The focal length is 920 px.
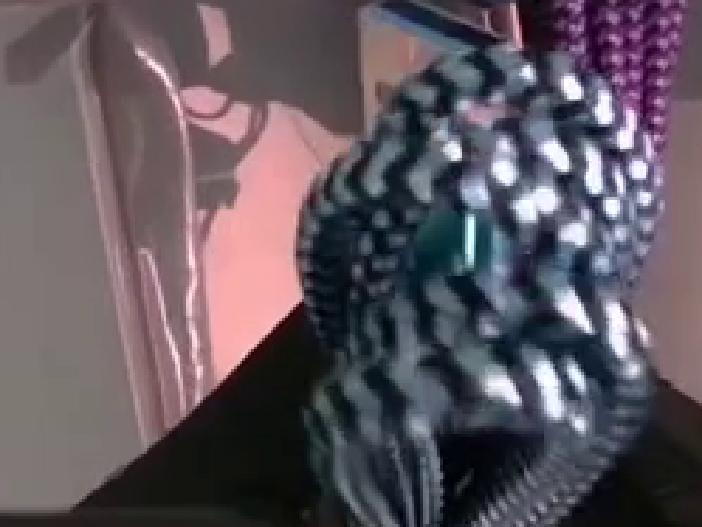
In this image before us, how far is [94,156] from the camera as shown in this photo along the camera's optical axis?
5.33 inches

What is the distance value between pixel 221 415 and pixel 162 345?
0.085 m

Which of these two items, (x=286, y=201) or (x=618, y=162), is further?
(x=286, y=201)

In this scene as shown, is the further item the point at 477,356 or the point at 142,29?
the point at 142,29

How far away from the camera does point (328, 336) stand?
0.251 ft

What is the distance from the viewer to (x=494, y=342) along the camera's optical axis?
0.067 metres

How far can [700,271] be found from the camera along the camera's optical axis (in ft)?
0.483

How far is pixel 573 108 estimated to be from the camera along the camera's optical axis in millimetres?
75

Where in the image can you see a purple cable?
(618, 21)

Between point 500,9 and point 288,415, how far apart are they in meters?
0.055

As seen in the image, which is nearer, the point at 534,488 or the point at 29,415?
the point at 534,488

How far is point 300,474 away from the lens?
0.208 feet

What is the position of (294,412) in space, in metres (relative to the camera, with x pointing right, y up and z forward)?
(-0.004, -0.011, 0.072)

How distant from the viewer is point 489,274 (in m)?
0.069

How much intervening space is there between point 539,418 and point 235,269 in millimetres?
87

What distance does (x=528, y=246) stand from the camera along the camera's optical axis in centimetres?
7.0

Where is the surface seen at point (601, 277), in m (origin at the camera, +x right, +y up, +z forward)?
(0.019, -0.001, 0.071)

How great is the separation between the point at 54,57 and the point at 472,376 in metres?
0.088
